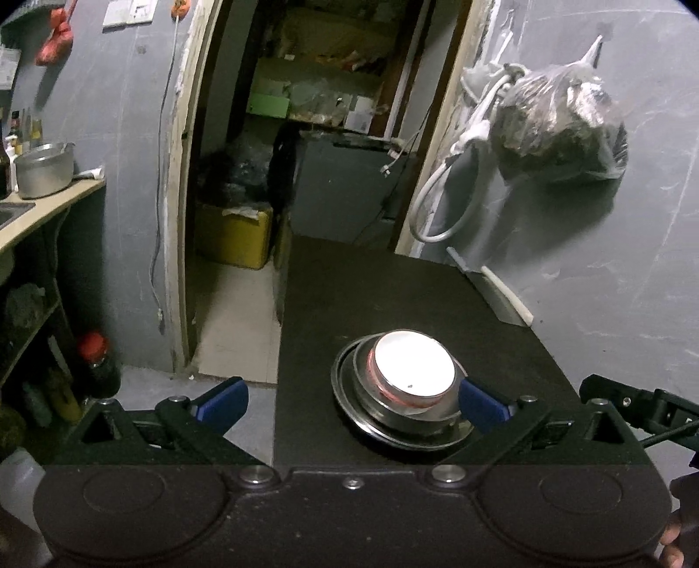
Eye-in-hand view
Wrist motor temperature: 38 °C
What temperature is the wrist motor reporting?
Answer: The wrist motor is reporting 38 °C.
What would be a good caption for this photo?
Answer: A gripper reaches toward stacked round dishes on a dark surface in a cluttered kitchen.
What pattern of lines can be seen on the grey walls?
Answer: Thin, pale lines, like tile joints
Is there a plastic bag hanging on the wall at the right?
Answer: Yes, there is.
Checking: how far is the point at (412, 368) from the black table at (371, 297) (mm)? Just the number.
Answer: 244
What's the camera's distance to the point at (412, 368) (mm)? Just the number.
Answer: 305
